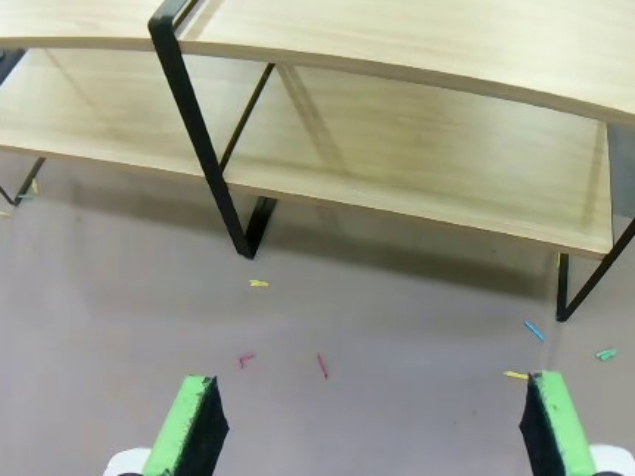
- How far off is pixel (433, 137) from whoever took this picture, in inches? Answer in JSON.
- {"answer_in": 21.4}
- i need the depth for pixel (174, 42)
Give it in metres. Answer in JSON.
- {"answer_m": 0.378}
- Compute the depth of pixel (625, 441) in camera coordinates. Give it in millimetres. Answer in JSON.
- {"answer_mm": 508}
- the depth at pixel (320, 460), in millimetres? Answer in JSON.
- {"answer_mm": 540}
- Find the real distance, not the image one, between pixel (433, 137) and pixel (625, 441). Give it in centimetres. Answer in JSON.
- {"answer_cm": 41.2}
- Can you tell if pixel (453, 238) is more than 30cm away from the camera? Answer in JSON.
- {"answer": true}
